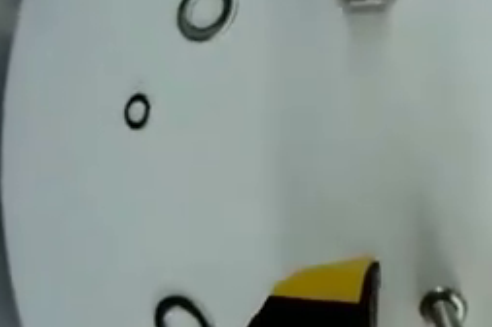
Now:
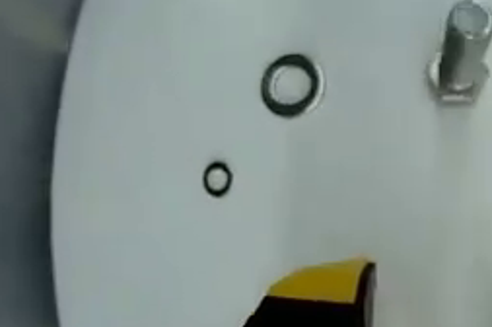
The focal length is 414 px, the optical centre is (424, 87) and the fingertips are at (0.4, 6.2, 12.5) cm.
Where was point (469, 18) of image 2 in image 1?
out of view
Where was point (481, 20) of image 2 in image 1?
out of view
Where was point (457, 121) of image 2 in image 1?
[372, 30]
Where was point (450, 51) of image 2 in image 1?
out of view
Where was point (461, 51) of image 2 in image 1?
out of view
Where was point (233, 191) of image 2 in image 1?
[151, 122]
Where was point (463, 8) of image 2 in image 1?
out of view
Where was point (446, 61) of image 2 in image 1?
out of view
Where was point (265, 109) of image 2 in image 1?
[180, 35]
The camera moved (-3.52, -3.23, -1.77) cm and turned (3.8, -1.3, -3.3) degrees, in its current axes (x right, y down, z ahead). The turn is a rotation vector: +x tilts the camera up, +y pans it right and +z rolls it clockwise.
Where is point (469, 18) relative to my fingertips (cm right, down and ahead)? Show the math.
Same point in image 1: out of view, so can't triangulate
Estimated depth ≈ 15.8 cm
Right of the camera = (x − centre x) × depth ÷ focal length = (469 − 424) × 15.8 ÷ 414 = 1.7 cm
Down from the camera = (y − centre y) × depth ÷ focal length = (18 − 87) × 15.8 ÷ 414 = -2.6 cm
From the fingertips = (right, down, depth) − fingertips = (1.7, -2.6, 15.8) − (0.4, 6.2, 12.5) = (1.3, -8.8, 3.3) cm
Is that point where the fingertips would close? no
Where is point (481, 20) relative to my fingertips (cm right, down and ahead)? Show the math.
Same point in image 1: out of view, so can't triangulate
Estimated depth ≈ 15.8 cm
Right of the camera = (x − centre x) × depth ÷ focal length = (481 − 424) × 15.8 ÷ 414 = 2.2 cm
Down from the camera = (y − centre y) × depth ÷ focal length = (20 − 87) × 15.8 ÷ 414 = -2.6 cm
From the fingertips = (right, down, depth) − fingertips = (2.2, -2.6, 15.8) − (0.4, 6.2, 12.5) = (1.8, -8.8, 3.3) cm
Is that point where the fingertips would close? no
